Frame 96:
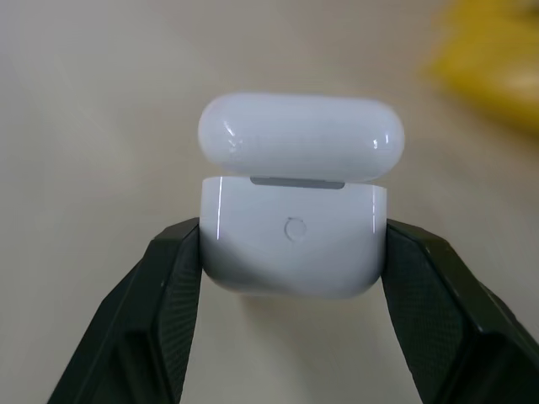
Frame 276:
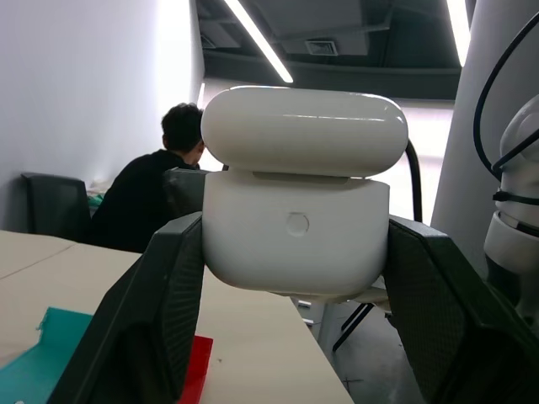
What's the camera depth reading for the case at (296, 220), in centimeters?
8.8
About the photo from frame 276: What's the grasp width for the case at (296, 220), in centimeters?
5.0
